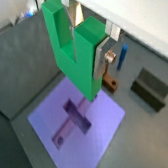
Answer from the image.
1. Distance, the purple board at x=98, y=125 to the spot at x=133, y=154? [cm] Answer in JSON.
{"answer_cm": 13.8}
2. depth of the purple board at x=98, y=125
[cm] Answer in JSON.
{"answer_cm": 32.1}
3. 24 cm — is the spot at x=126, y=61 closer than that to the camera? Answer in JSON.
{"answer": false}
